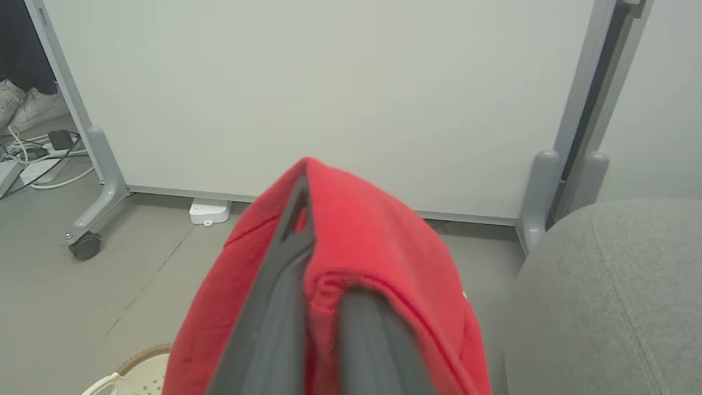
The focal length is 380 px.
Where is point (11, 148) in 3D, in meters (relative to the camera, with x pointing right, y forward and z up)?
(-1.191, 1.182, 0.167)

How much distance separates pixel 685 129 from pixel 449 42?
0.413 metres

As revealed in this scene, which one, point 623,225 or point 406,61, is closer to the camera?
point 623,225

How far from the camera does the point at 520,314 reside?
1.502 ft

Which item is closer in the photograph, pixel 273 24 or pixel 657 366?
pixel 657 366

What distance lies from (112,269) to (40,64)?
3.612ft

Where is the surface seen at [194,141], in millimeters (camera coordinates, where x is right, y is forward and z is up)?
(-346, 790, 123)

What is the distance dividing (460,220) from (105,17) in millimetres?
817

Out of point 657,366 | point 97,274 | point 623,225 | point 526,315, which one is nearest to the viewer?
point 657,366

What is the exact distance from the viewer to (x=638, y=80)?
581mm

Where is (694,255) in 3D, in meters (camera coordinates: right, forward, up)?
(0.288, 0.325, -0.049)

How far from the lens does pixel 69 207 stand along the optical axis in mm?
970

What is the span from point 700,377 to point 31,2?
105.3 centimetres

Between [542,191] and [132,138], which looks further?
[132,138]

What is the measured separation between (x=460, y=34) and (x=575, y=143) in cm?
29.3

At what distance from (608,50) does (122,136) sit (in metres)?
0.960

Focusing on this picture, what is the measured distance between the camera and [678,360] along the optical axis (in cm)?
26.4

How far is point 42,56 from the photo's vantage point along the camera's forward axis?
1295 millimetres

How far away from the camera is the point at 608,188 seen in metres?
0.710

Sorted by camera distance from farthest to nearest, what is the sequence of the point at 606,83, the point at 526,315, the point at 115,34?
the point at 115,34 > the point at 606,83 > the point at 526,315

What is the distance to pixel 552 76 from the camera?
597 mm

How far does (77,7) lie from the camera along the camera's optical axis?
63.6 cm

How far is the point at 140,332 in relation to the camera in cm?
67.3
